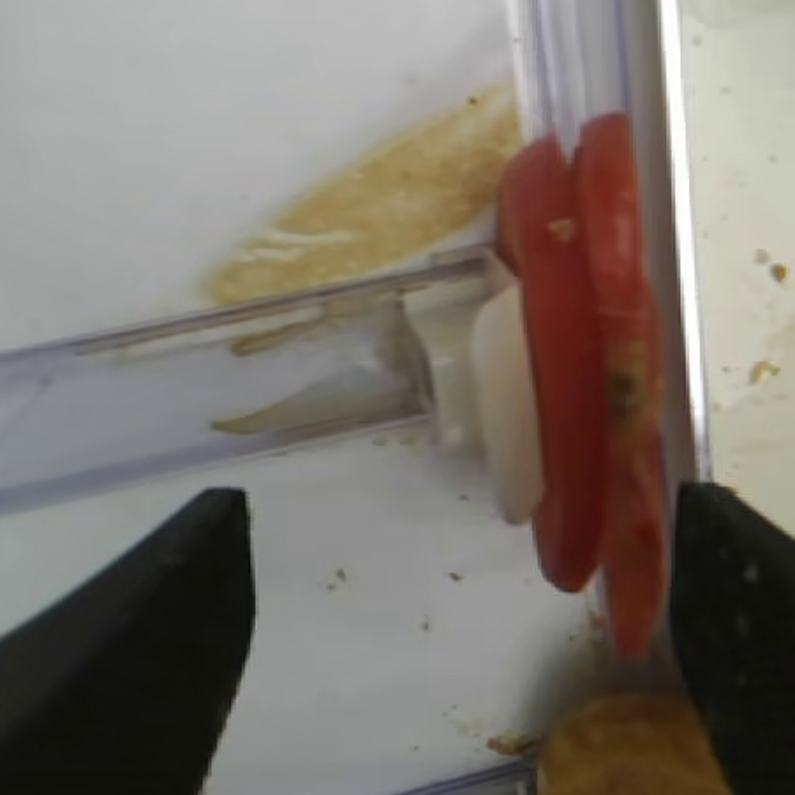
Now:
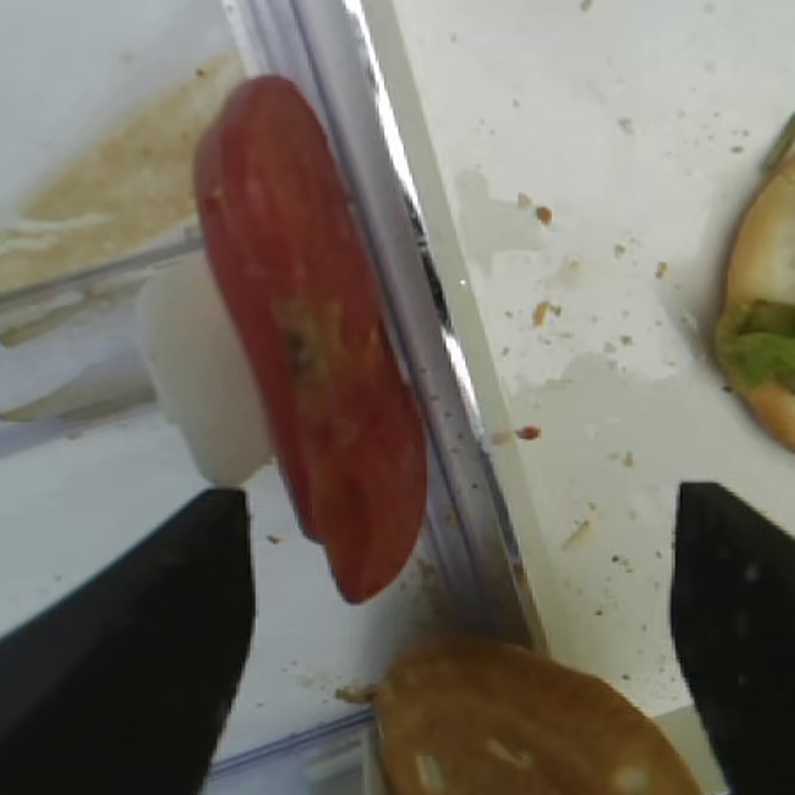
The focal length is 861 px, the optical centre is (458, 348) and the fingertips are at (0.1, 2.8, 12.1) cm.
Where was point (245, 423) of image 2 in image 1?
[528, 459]
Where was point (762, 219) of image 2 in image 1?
out of view
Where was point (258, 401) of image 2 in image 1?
[541, 438]
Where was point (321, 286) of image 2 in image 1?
[649, 330]
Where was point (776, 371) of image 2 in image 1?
out of view
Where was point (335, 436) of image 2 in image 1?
[637, 482]
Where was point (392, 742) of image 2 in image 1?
out of view
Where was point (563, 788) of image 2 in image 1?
out of view
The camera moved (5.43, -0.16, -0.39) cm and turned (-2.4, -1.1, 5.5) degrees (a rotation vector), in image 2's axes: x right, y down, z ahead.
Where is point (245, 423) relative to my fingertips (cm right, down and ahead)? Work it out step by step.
In image 1: (528, 459)
Lens distortion: small
Corrected for the turn = (528, 459) rotated by (2.4, 1.1, -5.5) degrees = (553, 415)
Parallax in x = 553 − 245 = 308 px
Pixels from centre = 553 − 458 = 95 px
Depth = (focal length × move right − pixels from centre × move ahead) ÷ parallax = (861 × 5.43 − 95 × (-0.39)) ÷ 308 = (4675.23 − (-37.05)) ÷ 308 = 4712.28 ÷ 308 = 15.3 cm
Right of the camera = (x − centre x) × depth ÷ focal length = (245 − 458) × 15.3 ÷ 861 = -3.8 cm
Down from the camera = (y − centre y) × depth ÷ focal length = (423 − 348) × 15.3 ÷ 861 = 1.3 cm
Offset = (right, down, depth) − fingertips = (-3.8, 1.3, 15.3) − (0.1, 2.8, 12.1) = (-3.9, -1.5, 3.2) cm
Between the fingers? no
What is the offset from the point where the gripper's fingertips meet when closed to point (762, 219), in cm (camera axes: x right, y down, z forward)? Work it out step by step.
In image 1: out of view, so can't triangulate
Depth ≈ 19.4 cm
Right of the camera = (x − centre x) × depth ÷ focal length = (762 − 458) × 19.4 ÷ 861 = 6.8 cm
Down from the camera = (y − centre y) × depth ÷ focal length = (219 − 348) × 19.4 ÷ 861 = -2.9 cm
Offset = (right, down, depth) − fingertips = (6.8, -2.9, 19.4) − (0.1, 2.8, 12.1) = (6.7, -5.7, 7.3) cm
Between the fingers? no
